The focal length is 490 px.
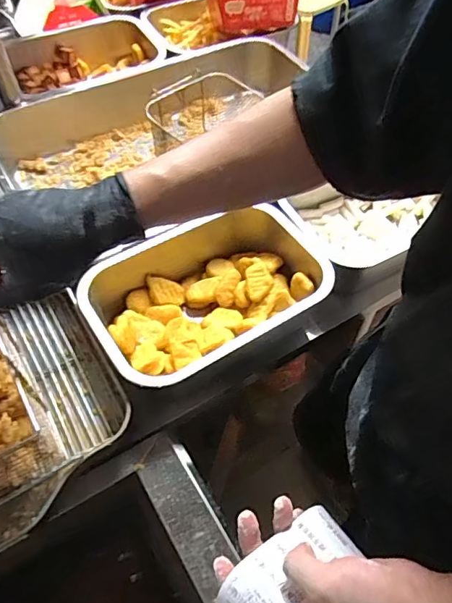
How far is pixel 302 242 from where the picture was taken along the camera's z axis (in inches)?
32.07

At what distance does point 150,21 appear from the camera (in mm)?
1082

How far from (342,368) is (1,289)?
423 mm

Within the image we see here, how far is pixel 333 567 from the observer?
302 millimetres

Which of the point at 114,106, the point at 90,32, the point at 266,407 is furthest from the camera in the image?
the point at 266,407

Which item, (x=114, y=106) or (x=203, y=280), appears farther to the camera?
(x=114, y=106)

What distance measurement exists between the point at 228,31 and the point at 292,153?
2.453 ft

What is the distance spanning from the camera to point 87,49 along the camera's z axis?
3.598 feet

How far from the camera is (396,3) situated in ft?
1.099

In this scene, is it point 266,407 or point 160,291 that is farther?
point 266,407

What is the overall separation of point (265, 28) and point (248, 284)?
0.621 meters

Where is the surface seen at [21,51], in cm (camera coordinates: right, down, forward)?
(-40.3, -49.4, 102.9)

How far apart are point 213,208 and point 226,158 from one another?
0.133 ft

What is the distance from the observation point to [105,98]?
930mm

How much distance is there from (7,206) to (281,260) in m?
0.437

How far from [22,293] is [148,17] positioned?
3.010 feet

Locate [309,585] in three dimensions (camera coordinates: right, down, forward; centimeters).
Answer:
(5.3, 17.9, 29.5)

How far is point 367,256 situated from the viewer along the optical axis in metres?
0.798

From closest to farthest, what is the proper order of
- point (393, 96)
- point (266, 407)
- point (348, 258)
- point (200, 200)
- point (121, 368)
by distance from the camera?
point (393, 96) < point (200, 200) < point (121, 368) < point (348, 258) < point (266, 407)

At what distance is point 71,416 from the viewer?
61.0 centimetres

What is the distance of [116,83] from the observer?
0.920 metres

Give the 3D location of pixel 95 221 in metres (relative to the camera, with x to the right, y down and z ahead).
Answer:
(-0.094, -0.058, 0.367)

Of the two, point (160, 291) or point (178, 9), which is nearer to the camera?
point (160, 291)
